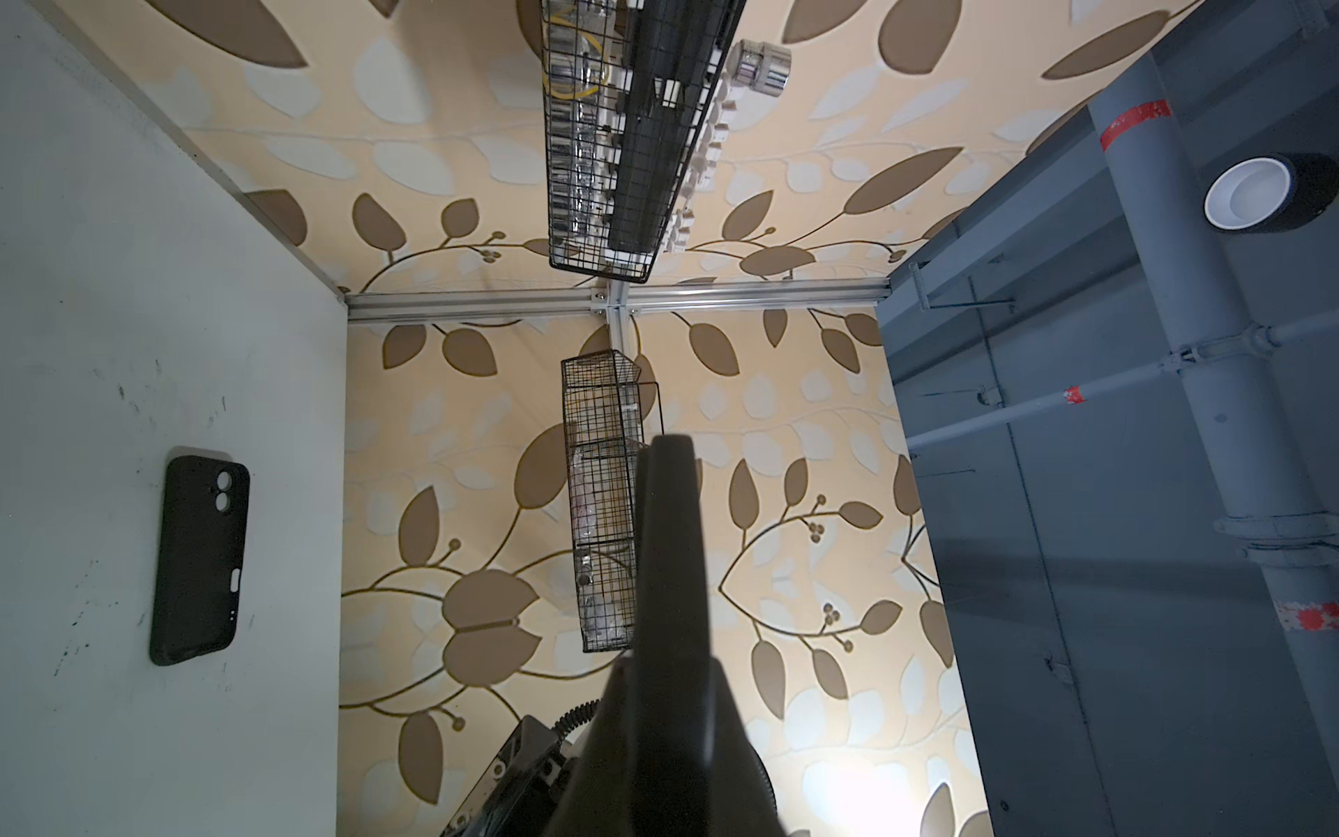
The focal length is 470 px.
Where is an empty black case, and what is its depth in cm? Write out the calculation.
Location: (199, 559)
Edges: (157, 558), (243, 566)
Apparent size = sqrt((243 - 157)^2 + (566 - 558)^2) = 86 px
Actual size ≈ 7.1 cm
Depth = focal length * actual size / apparent size = 470 * 7.1 / 86 = 38.8 cm
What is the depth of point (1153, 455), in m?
2.197
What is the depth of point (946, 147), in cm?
59.0
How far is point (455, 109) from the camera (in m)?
0.451
